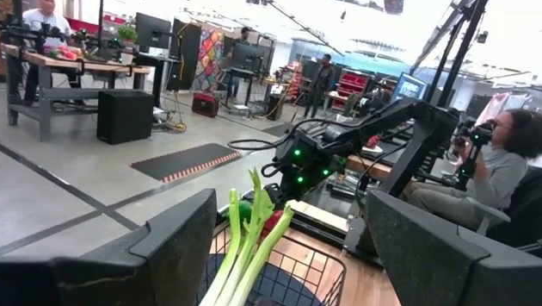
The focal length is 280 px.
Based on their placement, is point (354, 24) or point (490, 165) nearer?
point (490, 165)

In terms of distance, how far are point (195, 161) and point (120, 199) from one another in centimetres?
119.9

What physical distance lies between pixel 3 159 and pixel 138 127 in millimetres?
1399

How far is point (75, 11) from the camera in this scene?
3979 millimetres

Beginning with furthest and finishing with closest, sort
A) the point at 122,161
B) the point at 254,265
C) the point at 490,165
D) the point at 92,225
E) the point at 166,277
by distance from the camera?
1. the point at 122,161
2. the point at 92,225
3. the point at 490,165
4. the point at 254,265
5. the point at 166,277

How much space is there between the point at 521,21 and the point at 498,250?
561.3 centimetres

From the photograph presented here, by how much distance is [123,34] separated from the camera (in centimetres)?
333.2

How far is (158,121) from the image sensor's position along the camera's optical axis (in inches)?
172.07

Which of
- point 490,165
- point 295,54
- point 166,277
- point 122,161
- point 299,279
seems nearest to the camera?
point 166,277

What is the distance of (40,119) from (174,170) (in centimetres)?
150.1

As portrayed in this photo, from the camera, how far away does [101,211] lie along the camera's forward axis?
208.8 cm

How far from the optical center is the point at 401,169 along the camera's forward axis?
601 millimetres

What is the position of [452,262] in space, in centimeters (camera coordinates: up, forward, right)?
(-2.5, 6.3, 4.2)

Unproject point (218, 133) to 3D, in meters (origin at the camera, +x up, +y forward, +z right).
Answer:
(0.334, 4.717, -0.893)

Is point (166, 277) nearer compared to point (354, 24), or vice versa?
point (166, 277)

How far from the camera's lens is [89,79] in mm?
3706

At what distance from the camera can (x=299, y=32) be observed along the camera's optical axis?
532.1 cm

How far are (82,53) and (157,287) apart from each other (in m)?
3.805

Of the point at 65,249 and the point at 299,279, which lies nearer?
the point at 299,279

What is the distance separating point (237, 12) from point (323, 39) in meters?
1.708

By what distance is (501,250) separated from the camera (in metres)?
0.061

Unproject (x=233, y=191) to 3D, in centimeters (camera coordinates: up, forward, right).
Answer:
(-7.4, 53.4, -7.2)

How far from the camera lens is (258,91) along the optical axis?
584.0 centimetres
